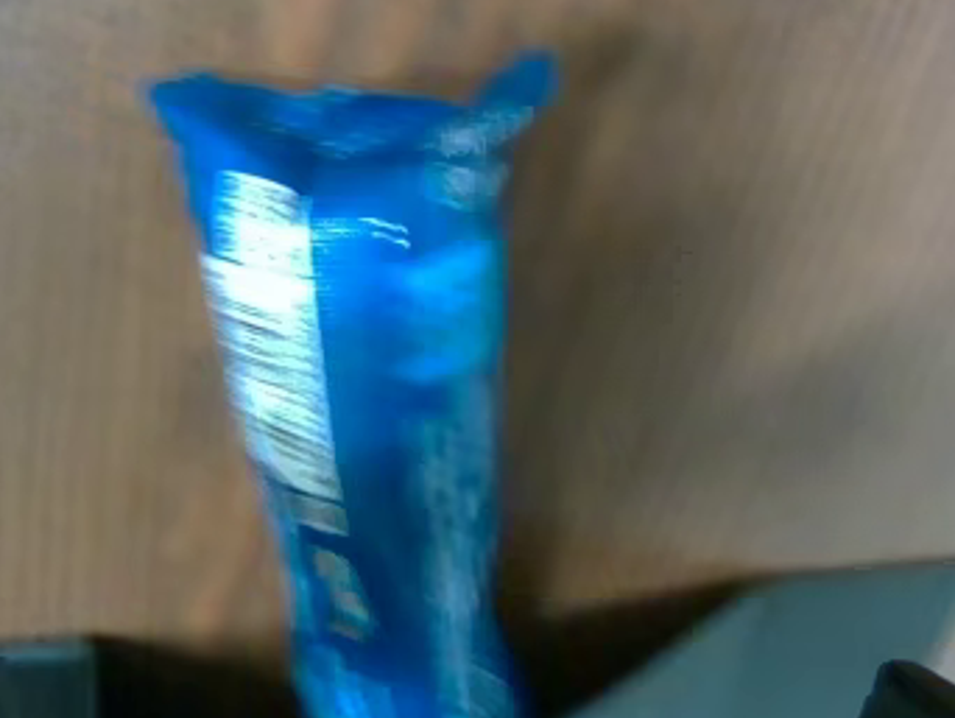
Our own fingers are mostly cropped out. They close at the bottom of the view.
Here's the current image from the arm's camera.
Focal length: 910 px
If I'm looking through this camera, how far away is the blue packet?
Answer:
About 12.2 cm.
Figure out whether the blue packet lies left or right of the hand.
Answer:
Left.
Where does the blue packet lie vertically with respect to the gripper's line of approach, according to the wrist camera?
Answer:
4.4 cm up.
